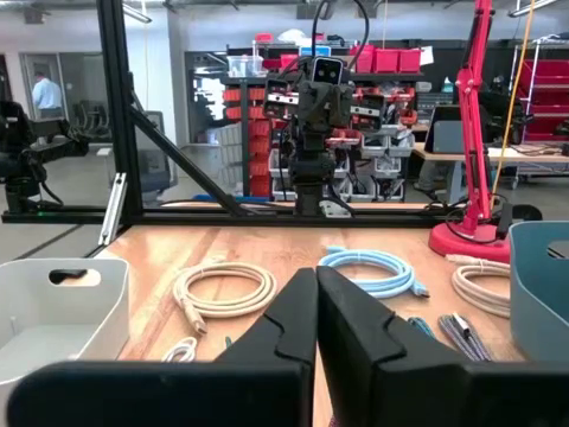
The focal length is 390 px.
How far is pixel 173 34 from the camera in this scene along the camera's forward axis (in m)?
5.056

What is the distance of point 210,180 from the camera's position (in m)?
0.748

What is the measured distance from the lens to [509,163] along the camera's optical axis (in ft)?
7.400

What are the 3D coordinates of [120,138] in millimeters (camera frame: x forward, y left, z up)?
(722, 313, 143)

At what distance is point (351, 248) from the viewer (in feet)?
2.156

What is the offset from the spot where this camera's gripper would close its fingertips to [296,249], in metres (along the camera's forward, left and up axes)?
(0.541, -0.013, -0.042)

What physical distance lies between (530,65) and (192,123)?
418.7 centimetres

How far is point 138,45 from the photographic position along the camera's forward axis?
5.048 meters

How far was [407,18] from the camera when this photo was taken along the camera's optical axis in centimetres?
488.9

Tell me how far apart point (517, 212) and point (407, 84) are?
1.725 meters

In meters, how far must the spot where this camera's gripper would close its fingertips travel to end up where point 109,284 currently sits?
0.360

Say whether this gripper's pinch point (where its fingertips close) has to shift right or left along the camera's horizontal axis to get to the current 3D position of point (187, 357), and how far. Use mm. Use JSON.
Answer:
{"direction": "left", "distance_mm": 101}

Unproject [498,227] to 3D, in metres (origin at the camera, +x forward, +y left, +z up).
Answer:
(0.602, -0.334, -0.021)

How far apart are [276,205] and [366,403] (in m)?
0.789

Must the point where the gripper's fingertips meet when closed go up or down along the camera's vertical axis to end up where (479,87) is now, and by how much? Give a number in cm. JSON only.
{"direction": "up", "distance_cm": 23.3}

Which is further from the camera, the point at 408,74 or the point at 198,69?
the point at 198,69

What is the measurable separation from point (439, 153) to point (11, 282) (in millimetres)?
2259

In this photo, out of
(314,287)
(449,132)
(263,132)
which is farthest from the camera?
(263,132)

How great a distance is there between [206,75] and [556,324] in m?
5.295

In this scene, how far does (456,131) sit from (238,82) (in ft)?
4.821

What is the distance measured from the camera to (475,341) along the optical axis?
0.385 meters

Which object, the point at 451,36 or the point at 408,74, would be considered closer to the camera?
the point at 408,74

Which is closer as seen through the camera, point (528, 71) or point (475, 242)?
point (475, 242)

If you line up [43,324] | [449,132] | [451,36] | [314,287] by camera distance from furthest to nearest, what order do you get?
[451,36], [449,132], [43,324], [314,287]

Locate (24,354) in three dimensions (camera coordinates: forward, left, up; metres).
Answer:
(0.372, 0.260, -0.140)

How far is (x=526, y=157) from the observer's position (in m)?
2.198

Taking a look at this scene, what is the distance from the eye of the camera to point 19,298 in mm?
397
